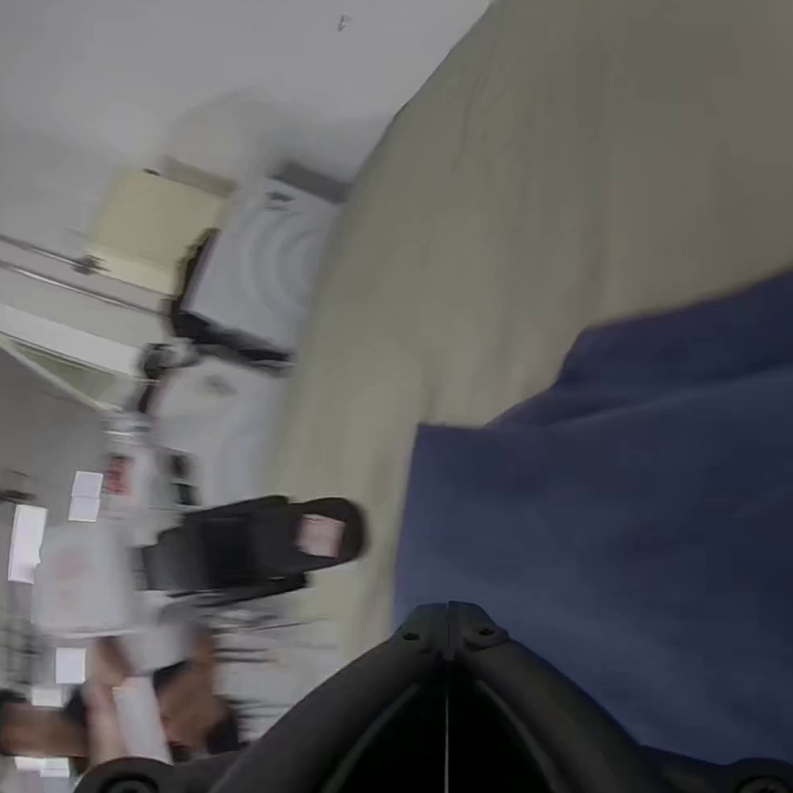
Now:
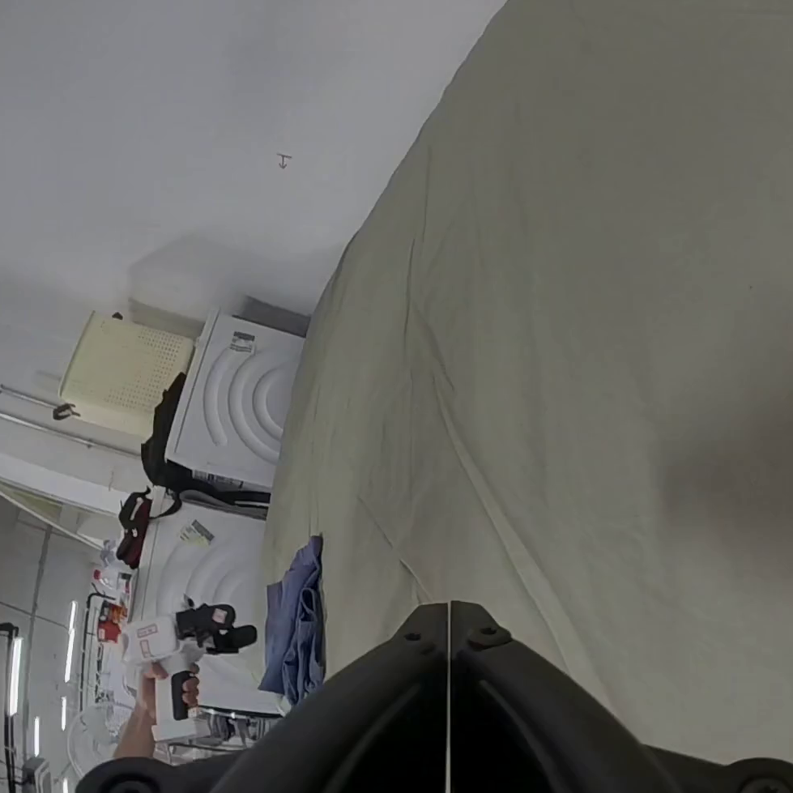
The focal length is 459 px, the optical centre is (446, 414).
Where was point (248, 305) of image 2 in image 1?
[286, 167]
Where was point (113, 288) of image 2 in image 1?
[149, 144]
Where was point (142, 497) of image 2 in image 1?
[162, 349]
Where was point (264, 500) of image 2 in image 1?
[285, 361]
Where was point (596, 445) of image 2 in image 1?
[661, 230]
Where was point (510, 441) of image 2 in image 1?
[562, 240]
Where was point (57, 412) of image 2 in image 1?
[82, 268]
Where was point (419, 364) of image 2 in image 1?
[465, 191]
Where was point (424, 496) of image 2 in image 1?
[457, 312]
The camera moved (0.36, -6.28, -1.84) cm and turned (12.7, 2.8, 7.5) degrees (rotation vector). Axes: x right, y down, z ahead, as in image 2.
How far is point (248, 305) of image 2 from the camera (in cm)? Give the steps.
In image 1: (286, 167)
Lens distortion: too large to triangulate
Depth ~ 160.4 cm
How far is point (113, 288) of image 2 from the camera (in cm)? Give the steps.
In image 1: (149, 144)
Lens distortion: too large to triangulate
Depth ~ 149.9 cm
